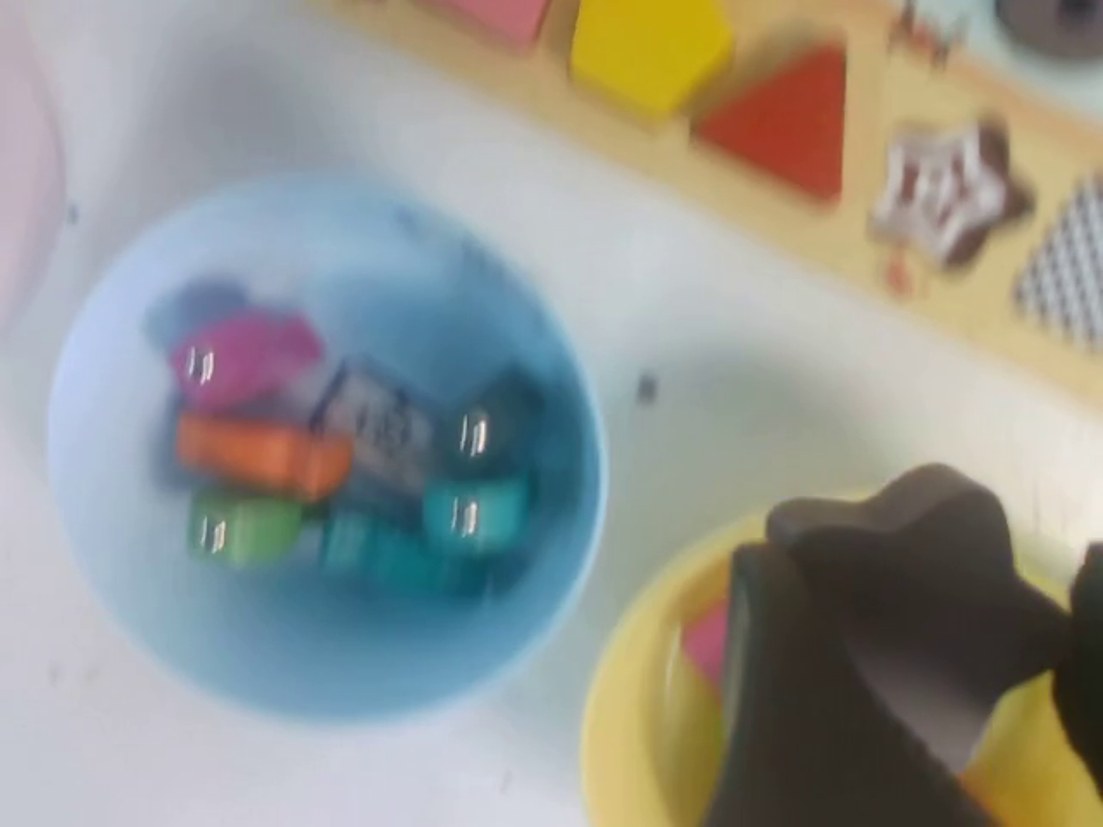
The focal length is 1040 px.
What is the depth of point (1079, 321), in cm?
22.6
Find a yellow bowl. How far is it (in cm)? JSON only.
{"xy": [628, 722], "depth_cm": 24.1}
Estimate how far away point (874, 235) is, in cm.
23.1
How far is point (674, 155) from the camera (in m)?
0.24
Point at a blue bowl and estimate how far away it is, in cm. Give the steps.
Location: (123, 569)
Endpoints: (147, 231), (497, 668)
Size in the image = sqrt((497 - 147)^2 + (668 - 231)^2) = 560 px
True size: about 11.8 cm
Distance = focal length * true size / size in the image = 1040 * 11.8 / 560 = 21.9 cm
